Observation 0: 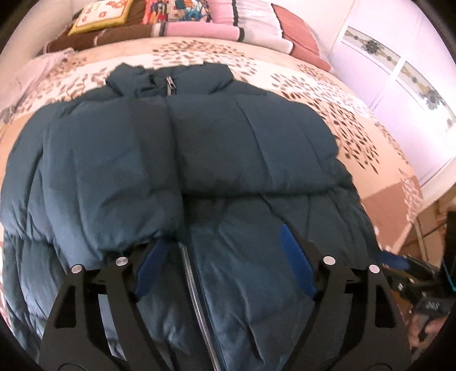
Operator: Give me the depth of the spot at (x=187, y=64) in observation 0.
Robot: Roughly 38.2 cm.
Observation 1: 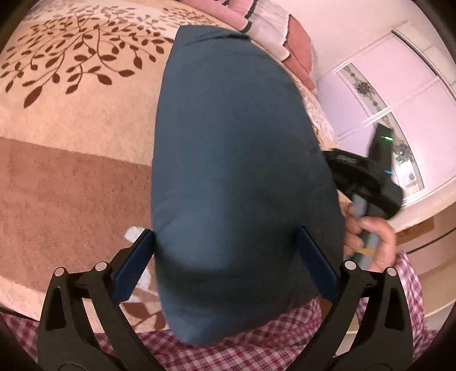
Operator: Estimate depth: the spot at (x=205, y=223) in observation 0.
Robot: 15.9 cm, roughly.
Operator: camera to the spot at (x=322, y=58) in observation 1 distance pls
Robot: Around 135.1 cm.
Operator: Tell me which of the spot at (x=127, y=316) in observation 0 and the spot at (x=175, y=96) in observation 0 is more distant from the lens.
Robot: The spot at (x=175, y=96) in observation 0 lies farther out.
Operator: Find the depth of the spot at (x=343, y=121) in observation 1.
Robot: The depth is 145.9 cm.
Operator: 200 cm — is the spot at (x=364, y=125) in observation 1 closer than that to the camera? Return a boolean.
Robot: true
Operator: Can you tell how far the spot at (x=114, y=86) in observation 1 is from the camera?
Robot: Maybe 23.4 cm.
